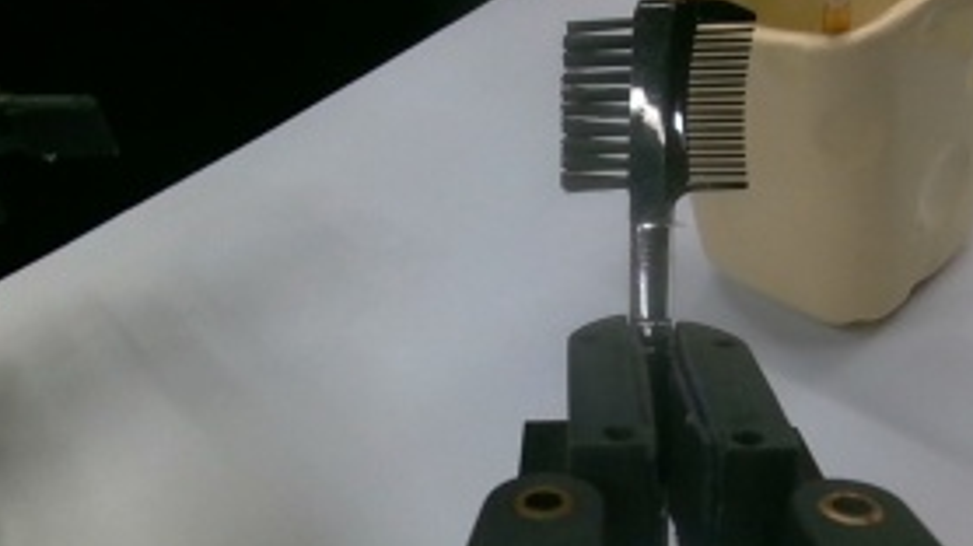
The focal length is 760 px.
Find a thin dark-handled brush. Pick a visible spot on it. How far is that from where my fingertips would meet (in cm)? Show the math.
Where the fingertips would meet: at (643, 381), depth: about 11.2 cm
Thin dark-handled brush: at (652, 64), depth: about 8.6 cm
Forward = object depth - fingertip depth = 8.6 - 11.2 = -2.6 cm
Right of the fingertips: about -0.1 cm
Down from the fingertips: about -3.7 cm
Distance = sqrt(forward^2 + right^2 + down^2) = sqrt((-2.6)^2 + (-0.1)^2 + (-3.7)^2) = 4.5 cm
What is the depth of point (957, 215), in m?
0.253
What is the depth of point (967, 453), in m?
0.222
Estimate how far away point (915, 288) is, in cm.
27.3
